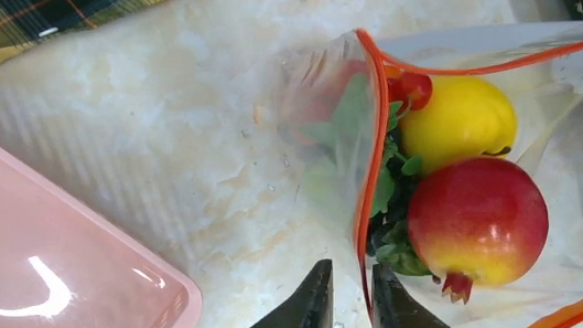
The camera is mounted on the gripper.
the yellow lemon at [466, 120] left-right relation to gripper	right
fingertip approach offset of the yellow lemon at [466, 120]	138 millimetres
